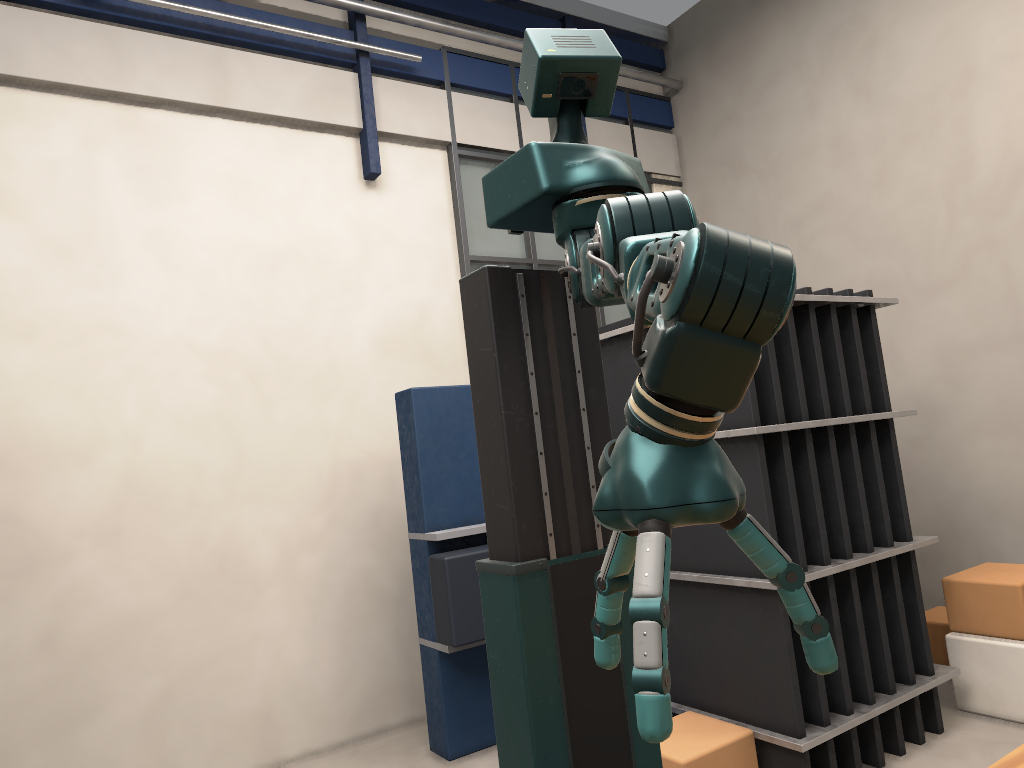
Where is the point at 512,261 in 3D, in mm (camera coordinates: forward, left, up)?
(4207, -3, 689)

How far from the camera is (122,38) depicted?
128.14 inches

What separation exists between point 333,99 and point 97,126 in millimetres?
1087

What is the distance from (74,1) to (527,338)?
3.179m

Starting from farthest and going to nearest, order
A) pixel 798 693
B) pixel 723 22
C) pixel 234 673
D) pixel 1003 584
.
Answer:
pixel 723 22 > pixel 234 673 > pixel 1003 584 > pixel 798 693

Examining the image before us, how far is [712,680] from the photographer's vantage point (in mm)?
2679

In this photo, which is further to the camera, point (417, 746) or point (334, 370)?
point (334, 370)

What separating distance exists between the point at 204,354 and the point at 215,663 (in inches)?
52.04

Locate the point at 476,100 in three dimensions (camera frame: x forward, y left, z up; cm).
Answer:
(423.2, 20.1, 160.3)

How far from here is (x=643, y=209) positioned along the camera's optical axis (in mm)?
660

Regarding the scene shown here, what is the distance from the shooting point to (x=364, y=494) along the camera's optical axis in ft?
11.844

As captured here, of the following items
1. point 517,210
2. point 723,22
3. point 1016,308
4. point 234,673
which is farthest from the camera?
point 723,22

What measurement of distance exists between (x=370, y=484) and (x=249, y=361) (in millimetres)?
811

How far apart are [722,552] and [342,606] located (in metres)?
1.805

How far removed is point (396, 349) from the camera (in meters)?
3.811

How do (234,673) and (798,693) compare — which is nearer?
(798,693)

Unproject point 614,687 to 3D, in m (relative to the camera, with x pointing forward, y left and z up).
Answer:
(1.124, -0.154, -0.456)

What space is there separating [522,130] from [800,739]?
11.160ft

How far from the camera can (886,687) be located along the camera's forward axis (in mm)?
2679

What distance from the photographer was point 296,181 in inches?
143.77

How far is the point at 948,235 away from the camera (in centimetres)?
363.1

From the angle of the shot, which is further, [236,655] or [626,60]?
[626,60]

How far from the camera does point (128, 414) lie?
10.208 ft
